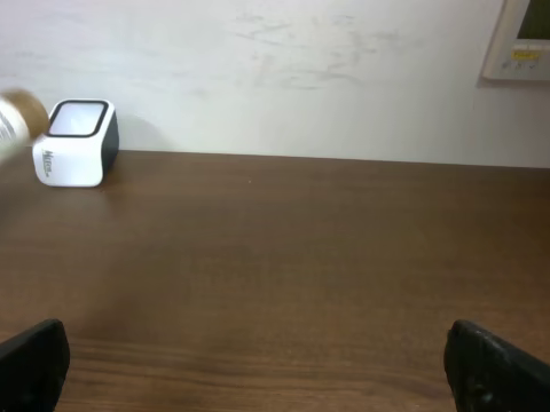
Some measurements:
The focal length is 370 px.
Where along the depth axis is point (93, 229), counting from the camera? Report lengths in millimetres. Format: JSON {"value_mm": 411}
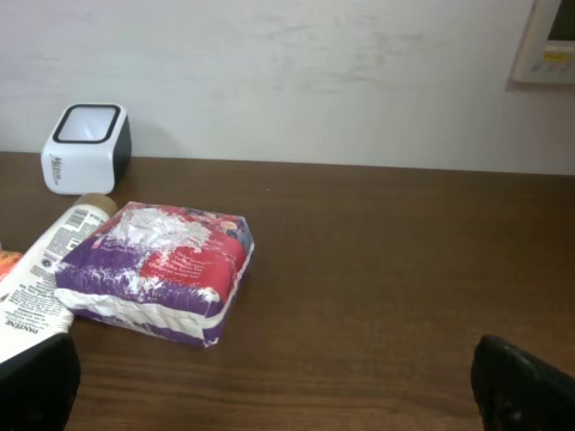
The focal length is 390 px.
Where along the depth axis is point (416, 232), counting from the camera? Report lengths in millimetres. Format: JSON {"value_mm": 466}
